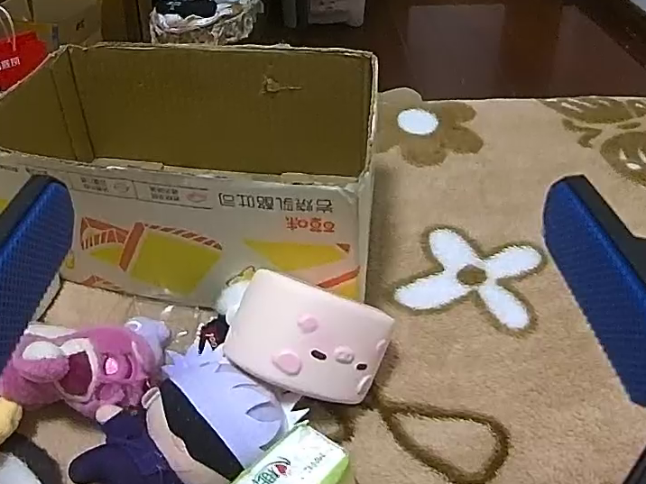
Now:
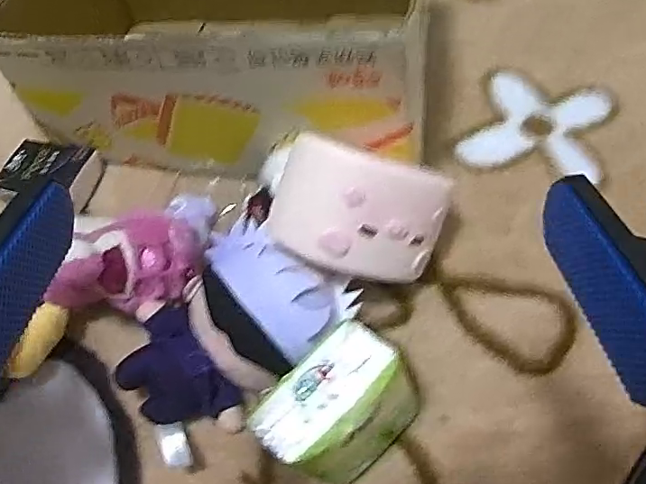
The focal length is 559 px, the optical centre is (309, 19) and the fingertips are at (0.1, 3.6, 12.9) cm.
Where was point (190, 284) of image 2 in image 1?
[148, 393]
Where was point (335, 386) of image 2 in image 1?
[292, 479]
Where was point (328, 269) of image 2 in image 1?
[280, 387]
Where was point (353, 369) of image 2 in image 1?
[308, 464]
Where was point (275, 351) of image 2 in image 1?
[229, 455]
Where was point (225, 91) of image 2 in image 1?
[191, 226]
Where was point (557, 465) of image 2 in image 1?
out of view
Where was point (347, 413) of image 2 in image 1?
out of view
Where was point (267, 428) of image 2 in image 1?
out of view
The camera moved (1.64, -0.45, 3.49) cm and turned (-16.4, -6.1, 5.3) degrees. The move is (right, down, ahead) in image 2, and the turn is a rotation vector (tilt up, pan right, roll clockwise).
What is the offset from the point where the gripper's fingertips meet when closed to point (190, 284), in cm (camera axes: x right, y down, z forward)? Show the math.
In image 1: (148, 393)
Lens distortion: too large to triangulate
Estimated depth: about 23.0 cm
Right of the camera: about -5.4 cm
Down from the camera: about 12.1 cm
Offset = (right, down, depth) - fingertips = (-5.4, 12.1, 23.0) - (0.1, 3.6, 12.9) = (-5.5, 8.5, 10.1) cm
Is that point where the fingertips would close? no
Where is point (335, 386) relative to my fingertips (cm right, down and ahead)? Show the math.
In image 1: (292, 479)
Lens distortion: too large to triangulate
Estimated depth: about 15.2 cm
Right of the camera: about 0.8 cm
Down from the camera: about 11.9 cm
Offset = (right, down, depth) - fingertips = (0.8, 11.9, 15.2) - (0.1, 3.6, 12.9) = (0.7, 8.3, 2.3) cm
Is that point where the fingertips would close? no
